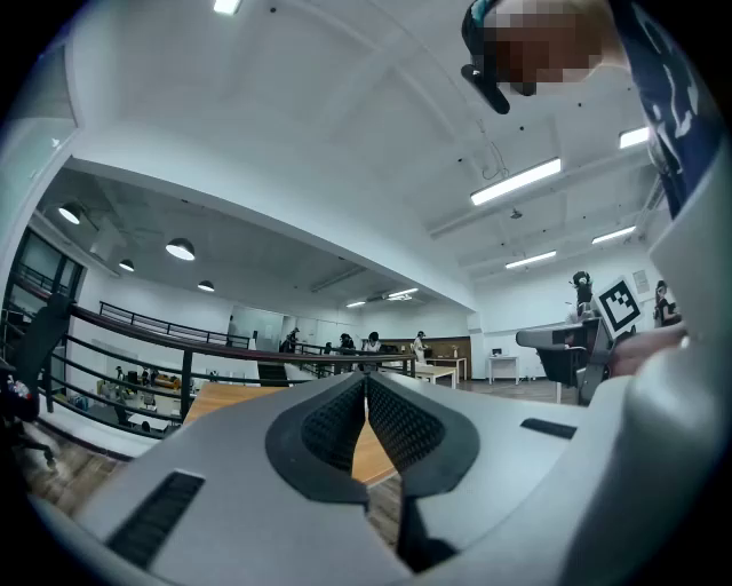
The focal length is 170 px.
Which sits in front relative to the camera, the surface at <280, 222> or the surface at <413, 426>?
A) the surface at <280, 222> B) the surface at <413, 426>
B
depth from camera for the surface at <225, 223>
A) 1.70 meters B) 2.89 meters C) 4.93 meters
B
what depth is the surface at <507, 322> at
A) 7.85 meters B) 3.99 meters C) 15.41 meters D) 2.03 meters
B
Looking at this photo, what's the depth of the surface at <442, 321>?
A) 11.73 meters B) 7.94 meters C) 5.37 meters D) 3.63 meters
C
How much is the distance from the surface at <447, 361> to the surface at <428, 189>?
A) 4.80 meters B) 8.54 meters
A
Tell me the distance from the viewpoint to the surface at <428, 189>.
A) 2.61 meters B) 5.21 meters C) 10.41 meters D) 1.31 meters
A
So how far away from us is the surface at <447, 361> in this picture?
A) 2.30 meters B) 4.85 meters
B
